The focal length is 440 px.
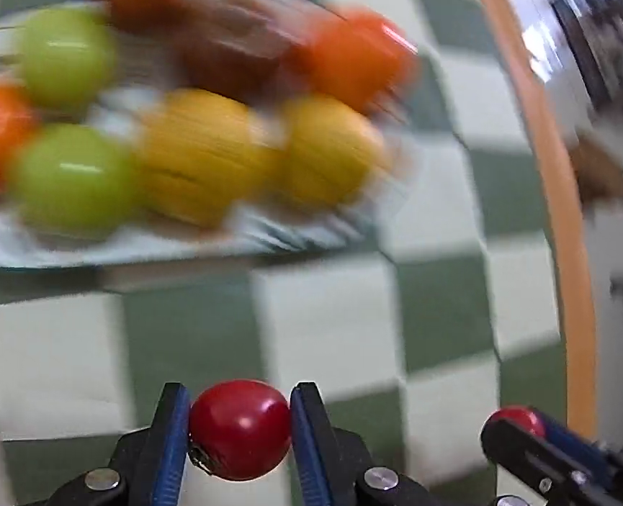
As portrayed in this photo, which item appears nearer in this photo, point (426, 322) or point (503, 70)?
point (426, 322)

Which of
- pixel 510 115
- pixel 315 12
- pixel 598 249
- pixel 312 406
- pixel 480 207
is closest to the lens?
pixel 312 406

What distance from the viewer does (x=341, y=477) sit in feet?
0.270

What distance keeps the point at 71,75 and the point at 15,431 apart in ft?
0.588

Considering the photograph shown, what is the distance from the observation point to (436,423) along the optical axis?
10.00 inches

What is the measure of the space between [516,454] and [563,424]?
200mm

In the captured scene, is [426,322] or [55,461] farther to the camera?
[426,322]

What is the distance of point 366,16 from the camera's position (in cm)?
19.7

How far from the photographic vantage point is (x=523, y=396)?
281 mm

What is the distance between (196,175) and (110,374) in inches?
4.32

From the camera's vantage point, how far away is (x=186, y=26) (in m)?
0.177

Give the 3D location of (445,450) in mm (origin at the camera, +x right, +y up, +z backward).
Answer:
(90, -124, -255)

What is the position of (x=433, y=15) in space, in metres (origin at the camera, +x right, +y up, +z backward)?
(0.101, 0.182, -0.297)

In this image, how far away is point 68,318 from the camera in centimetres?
19.2

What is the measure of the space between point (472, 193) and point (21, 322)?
0.921ft

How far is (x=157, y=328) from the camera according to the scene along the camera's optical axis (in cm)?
20.7

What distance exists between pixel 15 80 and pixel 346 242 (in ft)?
0.629

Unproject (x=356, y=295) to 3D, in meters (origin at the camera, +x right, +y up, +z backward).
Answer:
(0.025, -0.023, -0.245)

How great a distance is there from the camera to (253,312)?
22.4 centimetres

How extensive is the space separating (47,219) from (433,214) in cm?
21.6

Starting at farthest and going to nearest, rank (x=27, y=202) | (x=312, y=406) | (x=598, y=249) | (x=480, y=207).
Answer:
(x=598, y=249) → (x=480, y=207) → (x=27, y=202) → (x=312, y=406)

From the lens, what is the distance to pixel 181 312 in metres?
0.212
